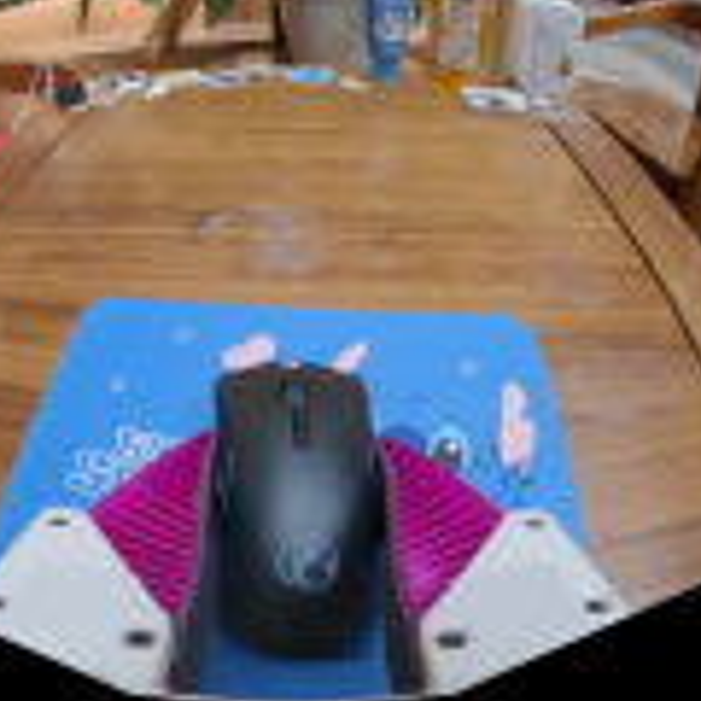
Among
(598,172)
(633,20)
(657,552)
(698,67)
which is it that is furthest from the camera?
(698,67)

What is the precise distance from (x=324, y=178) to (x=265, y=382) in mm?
275

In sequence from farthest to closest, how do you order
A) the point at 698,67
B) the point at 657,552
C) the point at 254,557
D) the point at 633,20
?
the point at 698,67
the point at 633,20
the point at 657,552
the point at 254,557

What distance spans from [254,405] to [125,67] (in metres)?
1.747

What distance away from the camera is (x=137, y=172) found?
0.387m

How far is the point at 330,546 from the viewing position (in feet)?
0.407

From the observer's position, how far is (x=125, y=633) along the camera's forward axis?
0.070 m

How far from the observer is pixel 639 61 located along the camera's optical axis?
9.748 feet

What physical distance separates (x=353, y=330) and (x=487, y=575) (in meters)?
0.199

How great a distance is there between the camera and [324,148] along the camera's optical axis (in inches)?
16.74

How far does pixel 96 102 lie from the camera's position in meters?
0.498

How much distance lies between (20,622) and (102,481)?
152mm

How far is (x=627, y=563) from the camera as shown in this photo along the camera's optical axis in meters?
0.191

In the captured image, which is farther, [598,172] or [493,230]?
[598,172]

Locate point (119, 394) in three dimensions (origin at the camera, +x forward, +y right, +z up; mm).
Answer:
(238, -114, -26)

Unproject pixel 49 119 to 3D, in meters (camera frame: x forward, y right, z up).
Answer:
(0.467, -0.343, 0.252)

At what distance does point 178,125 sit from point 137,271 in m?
0.235

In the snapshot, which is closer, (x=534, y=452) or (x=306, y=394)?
(x=306, y=394)

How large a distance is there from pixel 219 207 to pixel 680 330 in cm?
34.2

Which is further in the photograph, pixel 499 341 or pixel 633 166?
pixel 633 166

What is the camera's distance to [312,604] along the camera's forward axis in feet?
0.397

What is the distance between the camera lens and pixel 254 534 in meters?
0.125

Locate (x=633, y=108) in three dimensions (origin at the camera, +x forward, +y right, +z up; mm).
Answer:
(1045, 745, 564)
